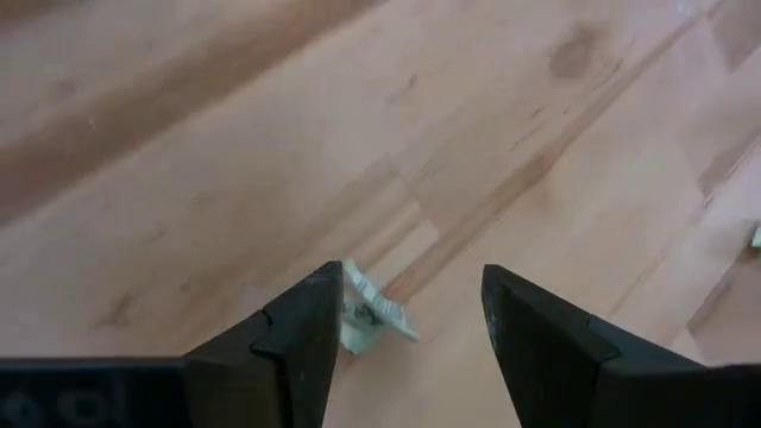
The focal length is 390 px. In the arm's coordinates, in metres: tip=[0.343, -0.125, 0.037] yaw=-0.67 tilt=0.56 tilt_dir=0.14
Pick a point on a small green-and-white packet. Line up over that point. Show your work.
Small green-and-white packet: at (371, 312)
Where the gripper would land: (364, 270)
Gap right in the picture ≈ 0.002 m
Gap up in the picture ≈ -0.015 m
Picture right, in the arm's axes = (cos(yaw), sin(yaw)) = (cos(-0.67), sin(-0.67)) = (0.784, -0.621)
Picture up, in the arm's axes = (-sin(yaw), cos(yaw)) = (0.621, 0.784)
Move = gap right * picture right + gap up * picture up = 0.002 * (0.784, -0.621) + (-0.015) * (0.621, 0.784) = (-0.008, -0.013) m
New position = tip + move = (0.343, -0.125) + (-0.008, -0.013) = (0.335, -0.138) m
Distance to move = sqrt((-0.008)^2 + (-0.013)^2) = 0.015 m
Lined up already (within 0.02 m)? 0.015 < 0.02, so yes
